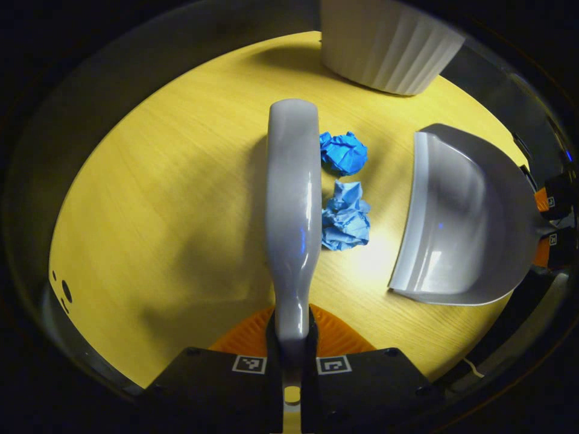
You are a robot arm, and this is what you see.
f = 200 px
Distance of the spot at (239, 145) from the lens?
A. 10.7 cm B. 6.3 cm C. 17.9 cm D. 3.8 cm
C
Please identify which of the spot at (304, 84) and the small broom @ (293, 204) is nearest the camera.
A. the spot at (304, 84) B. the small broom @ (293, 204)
B
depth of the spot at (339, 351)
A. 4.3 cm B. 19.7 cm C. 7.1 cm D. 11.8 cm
C
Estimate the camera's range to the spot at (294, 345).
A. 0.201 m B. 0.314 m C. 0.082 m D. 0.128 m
C
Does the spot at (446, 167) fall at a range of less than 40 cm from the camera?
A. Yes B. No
A
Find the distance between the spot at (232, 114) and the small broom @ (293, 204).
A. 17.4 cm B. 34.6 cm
A
